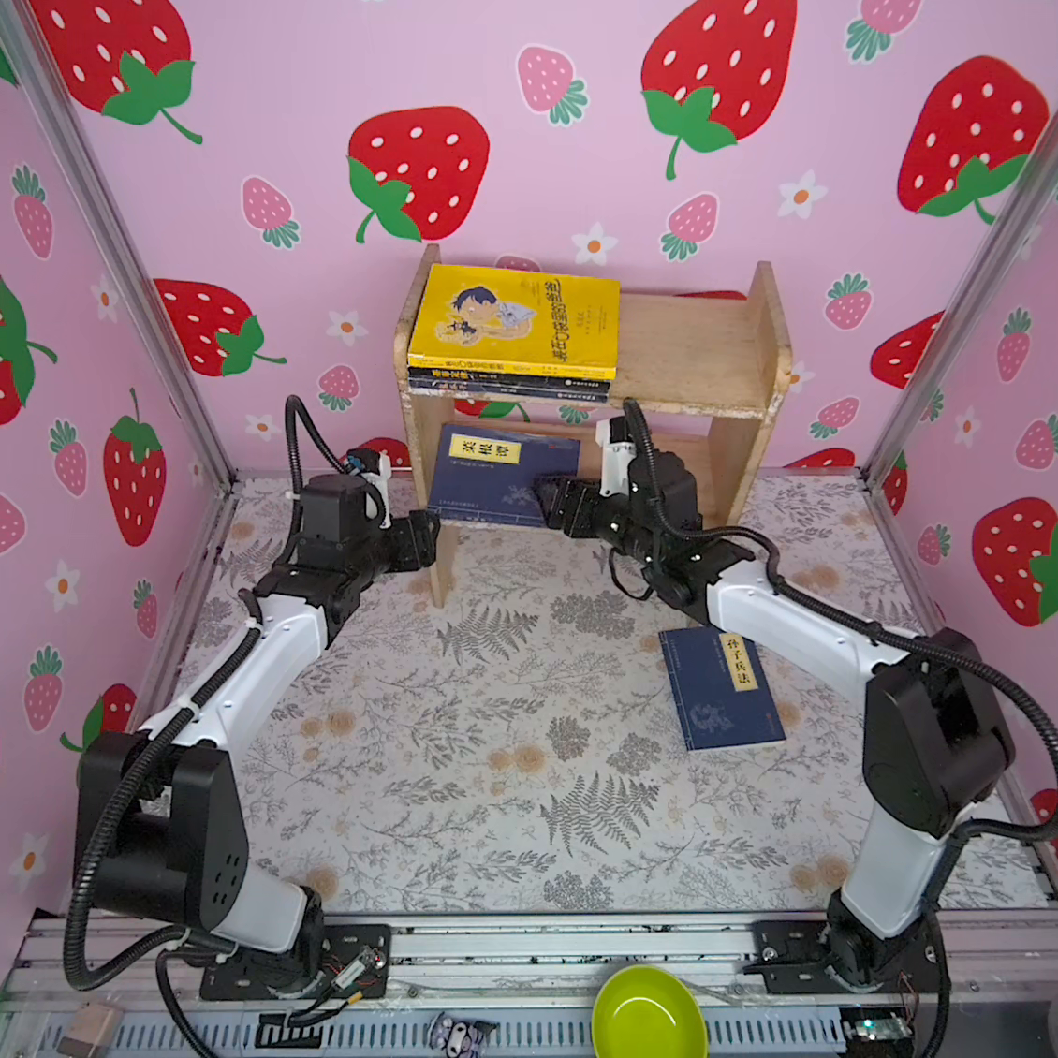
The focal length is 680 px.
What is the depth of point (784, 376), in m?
0.677
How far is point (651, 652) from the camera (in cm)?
101.1
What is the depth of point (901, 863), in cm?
57.4
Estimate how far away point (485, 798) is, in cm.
87.5
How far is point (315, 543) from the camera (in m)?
0.672
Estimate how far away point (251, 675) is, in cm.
52.6
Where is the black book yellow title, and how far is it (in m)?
(517, 386), 0.708 m
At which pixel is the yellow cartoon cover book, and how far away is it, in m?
(495, 320), 0.722 m
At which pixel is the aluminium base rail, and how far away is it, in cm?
(764, 987), 74.0 cm
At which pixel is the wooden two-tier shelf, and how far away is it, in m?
(715, 357), 0.752 m
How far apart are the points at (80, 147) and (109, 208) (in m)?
0.072
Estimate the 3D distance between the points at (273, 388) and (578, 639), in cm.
64.8
